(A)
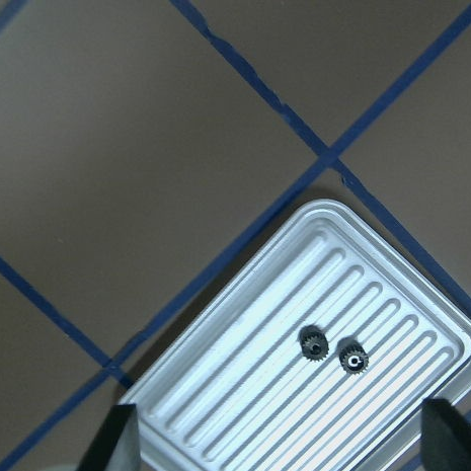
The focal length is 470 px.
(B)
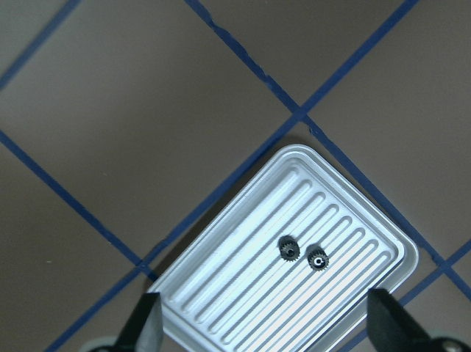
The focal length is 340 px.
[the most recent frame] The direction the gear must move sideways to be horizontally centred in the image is left.
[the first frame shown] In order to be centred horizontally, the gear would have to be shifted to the left.
